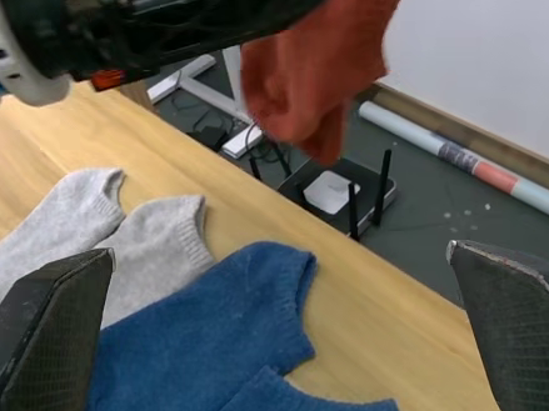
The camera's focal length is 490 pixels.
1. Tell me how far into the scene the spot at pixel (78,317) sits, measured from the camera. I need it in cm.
Close to 8.0 centimeters.
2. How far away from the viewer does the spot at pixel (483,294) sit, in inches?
3.7 inches or so.
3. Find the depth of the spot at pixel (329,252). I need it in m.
I'd say 0.327 meters.
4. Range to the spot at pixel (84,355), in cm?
About 8.2 centimeters.
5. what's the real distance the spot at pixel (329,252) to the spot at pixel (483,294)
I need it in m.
Close to 0.234 meters.
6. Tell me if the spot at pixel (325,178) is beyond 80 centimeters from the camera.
Yes
